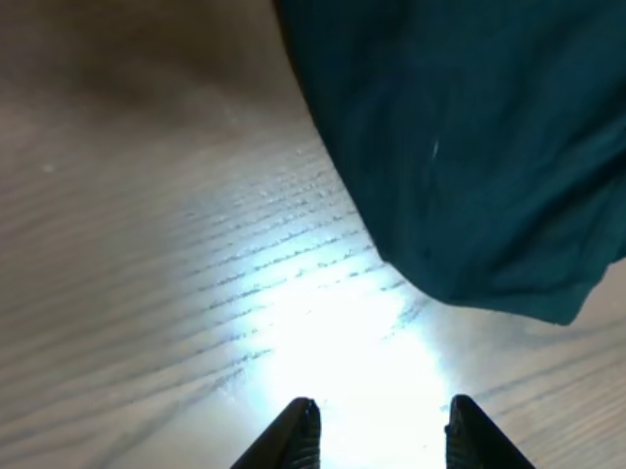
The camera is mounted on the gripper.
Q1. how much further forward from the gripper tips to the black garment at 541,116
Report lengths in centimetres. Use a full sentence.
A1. Depth-wise, along the approach, the black garment at 541,116 lies in front of the fingers by 12.4 centimetres.

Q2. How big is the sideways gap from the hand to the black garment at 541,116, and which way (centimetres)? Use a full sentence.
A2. The horizontal offset in the image from the tool tip to the black garment at 541,116 is 6.8 centimetres right.

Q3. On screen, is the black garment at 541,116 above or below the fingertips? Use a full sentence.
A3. In the picture, the black garment at 541,116 is above the fingertips.

